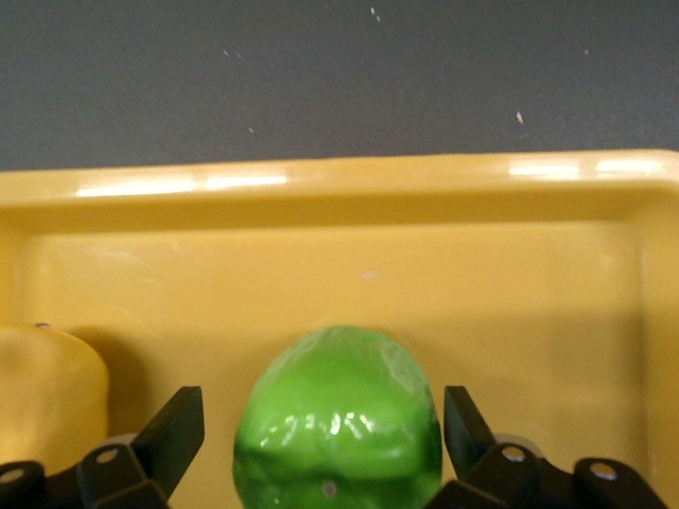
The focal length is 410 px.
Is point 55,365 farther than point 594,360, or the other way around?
point 594,360

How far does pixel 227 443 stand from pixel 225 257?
0.086 metres

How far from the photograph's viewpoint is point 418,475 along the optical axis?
0.124 m

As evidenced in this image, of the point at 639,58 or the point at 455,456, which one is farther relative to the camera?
the point at 639,58

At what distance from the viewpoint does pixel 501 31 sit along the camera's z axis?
0.185m

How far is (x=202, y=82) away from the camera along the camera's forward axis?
0.634 ft

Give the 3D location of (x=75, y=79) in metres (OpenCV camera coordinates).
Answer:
(-0.129, -0.086, 0.197)

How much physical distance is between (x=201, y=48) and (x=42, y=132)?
8.8cm

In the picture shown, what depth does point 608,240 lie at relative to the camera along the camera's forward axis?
0.586 feet

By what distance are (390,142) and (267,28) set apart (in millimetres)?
80

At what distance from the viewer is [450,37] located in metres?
0.186

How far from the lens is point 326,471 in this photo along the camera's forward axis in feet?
0.391

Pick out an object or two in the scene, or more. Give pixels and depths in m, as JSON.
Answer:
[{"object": "potato", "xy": [48, 398], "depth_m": 0.146}, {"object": "green apple", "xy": [337, 415], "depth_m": 0.122}, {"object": "tray", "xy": [319, 191], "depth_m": 0.169}]

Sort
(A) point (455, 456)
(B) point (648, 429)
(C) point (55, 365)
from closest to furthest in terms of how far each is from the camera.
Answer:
(A) point (455, 456) < (C) point (55, 365) < (B) point (648, 429)

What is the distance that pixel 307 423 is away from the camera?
0.121 meters

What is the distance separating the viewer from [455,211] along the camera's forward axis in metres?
0.178

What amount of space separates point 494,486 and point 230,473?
138 mm

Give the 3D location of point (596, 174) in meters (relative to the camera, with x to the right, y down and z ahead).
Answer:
(0.101, -0.032, 0.161)
